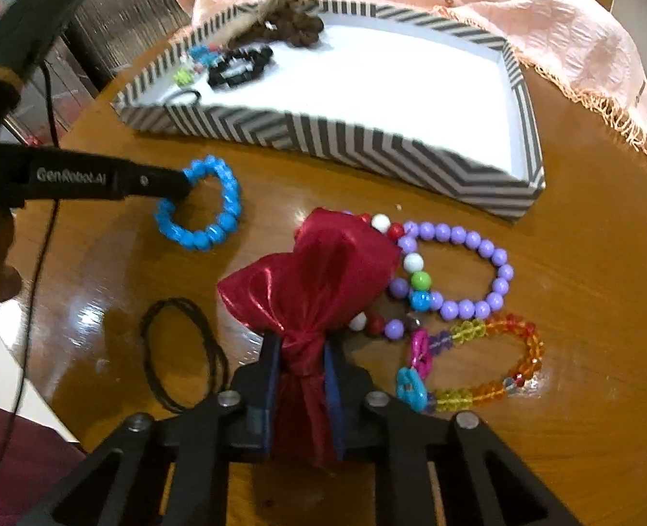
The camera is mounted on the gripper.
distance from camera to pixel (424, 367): 12.0 cm
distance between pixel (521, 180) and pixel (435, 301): 7.8 cm
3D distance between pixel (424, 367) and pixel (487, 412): 4.5 cm
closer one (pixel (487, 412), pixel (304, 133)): pixel (487, 412)
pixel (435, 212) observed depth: 15.9 cm
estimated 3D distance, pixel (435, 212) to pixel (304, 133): 8.8 cm
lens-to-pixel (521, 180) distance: 12.3 cm
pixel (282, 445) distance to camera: 10.2 cm
